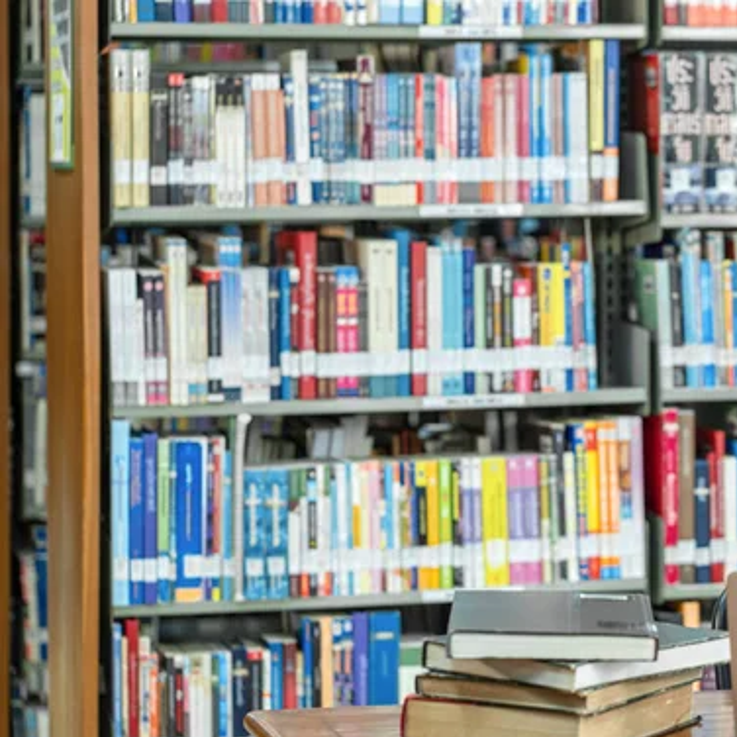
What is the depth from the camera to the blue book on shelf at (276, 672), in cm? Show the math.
Edges: (273, 636), (280, 708)
True size parallel to the image plane ≈ 14.2 cm
Apparent size = √((280 − 273)² + (708 − 636)²) = 72 px
Focal length ≈ 2810 px
Distance = focal length × true size ÷ apparent size = 2810 × 14.2 ÷ 72 = 554.2 cm
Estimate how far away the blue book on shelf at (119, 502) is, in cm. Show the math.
Edges: (119, 420), (119, 606)
True size parallel to the image plane ≈ 34.8 cm
Apparent size = 606 − 420 = 186 px
Distance = focal length × true size ÷ apparent size = 2810 × 34.8 ÷ 186 = 525.7 cm
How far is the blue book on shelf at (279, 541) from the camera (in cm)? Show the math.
Edges: (278, 469), (277, 598)
True size parallel to the image plane ≈ 24.7 cm
Apparent size = √((278 − 277)² + (598 − 469)²) = 129 px
Distance = focal length × true size ÷ apparent size = 2810 × 24.7 ÷ 129 = 538.0 cm
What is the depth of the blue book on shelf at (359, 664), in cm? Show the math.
Edges: (359, 611), (361, 705)
True size parallel to the image plane ≈ 18.3 cm
Apparent size = √((361 − 359)² + (705 − 611)²) = 94 px
Distance = focal length × true size ÷ apparent size = 2810 × 18.3 ÷ 94 = 547.1 cm
